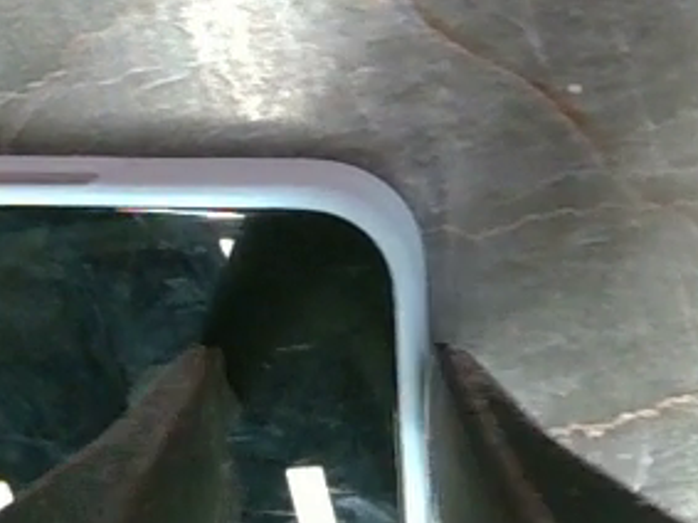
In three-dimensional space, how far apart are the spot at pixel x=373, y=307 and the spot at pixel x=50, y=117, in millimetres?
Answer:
53 mm
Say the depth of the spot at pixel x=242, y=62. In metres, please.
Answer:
0.140 m
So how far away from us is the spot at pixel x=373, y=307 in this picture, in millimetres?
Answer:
147 mm
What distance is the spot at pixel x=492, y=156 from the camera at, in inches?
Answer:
5.5 in
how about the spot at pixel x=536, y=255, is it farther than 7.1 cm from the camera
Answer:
yep
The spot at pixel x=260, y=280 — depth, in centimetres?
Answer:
14.8 cm
